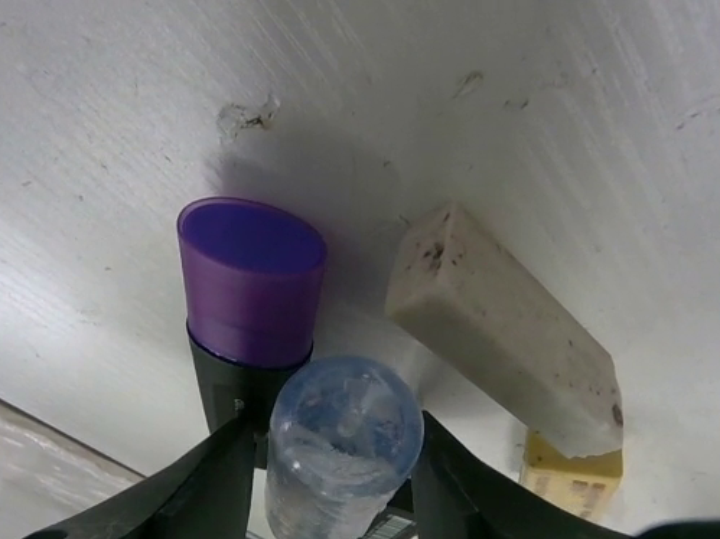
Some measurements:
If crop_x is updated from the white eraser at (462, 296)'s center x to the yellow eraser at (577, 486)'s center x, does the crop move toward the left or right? right
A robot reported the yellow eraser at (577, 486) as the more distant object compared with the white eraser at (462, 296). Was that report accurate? yes
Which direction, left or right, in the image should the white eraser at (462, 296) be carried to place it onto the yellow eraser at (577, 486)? right
